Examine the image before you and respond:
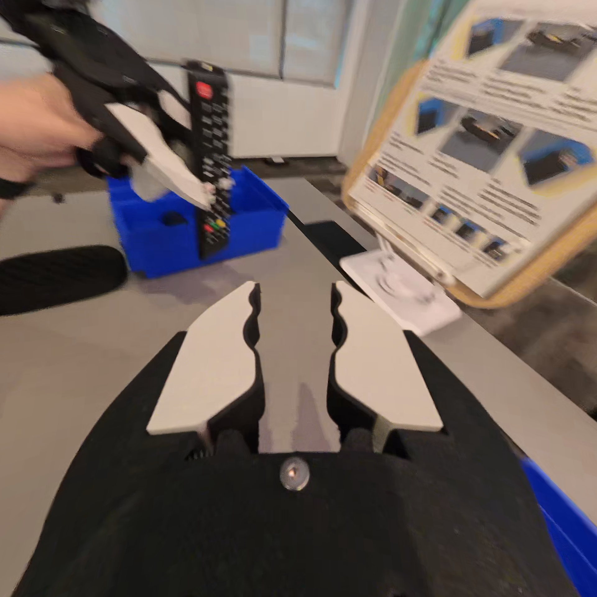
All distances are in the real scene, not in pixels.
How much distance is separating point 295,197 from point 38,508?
76.0cm

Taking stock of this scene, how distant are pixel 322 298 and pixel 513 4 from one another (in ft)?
1.483

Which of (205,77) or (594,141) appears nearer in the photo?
(205,77)

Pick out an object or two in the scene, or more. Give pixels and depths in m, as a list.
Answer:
- blue bin [168, 246]: 0.410 m
- printed sheet [478, 138]: 0.321 m

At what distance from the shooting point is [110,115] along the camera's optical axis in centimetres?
18.5

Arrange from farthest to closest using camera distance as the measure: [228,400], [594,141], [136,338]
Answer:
[136,338] > [594,141] > [228,400]

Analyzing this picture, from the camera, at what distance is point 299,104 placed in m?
2.800

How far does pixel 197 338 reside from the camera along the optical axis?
0.090 meters

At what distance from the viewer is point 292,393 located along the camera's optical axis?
1.118ft

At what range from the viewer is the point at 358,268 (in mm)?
554

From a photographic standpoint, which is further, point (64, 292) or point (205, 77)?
point (64, 292)

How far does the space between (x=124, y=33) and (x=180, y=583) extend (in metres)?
3.071

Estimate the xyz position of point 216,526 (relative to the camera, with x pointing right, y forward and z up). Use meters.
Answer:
(-0.014, 0.043, -0.039)

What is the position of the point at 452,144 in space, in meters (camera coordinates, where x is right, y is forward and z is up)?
(0.211, 0.343, 0.210)

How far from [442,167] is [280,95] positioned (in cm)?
304.3

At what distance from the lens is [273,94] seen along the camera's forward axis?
2609 millimetres

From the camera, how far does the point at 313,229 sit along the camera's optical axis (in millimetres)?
644

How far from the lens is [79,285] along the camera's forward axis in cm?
38.9
